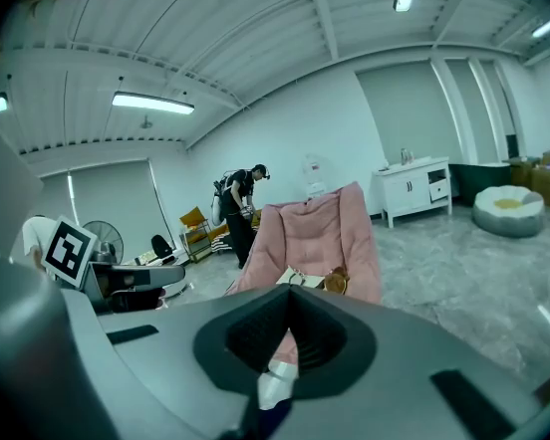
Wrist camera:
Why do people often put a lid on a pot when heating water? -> A lid keeps the heat in, so the water boils faster.
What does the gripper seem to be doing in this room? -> It seems to be approaching a pink chair, perhaps to handle the items lying on its seat.
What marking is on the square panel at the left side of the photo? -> It has a black and white blocky pattern, like a printed tracking marker.
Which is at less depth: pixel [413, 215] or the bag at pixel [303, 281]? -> the bag at pixel [303, 281]
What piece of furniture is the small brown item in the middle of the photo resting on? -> The pink chair
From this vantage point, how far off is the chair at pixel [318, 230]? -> 79 cm
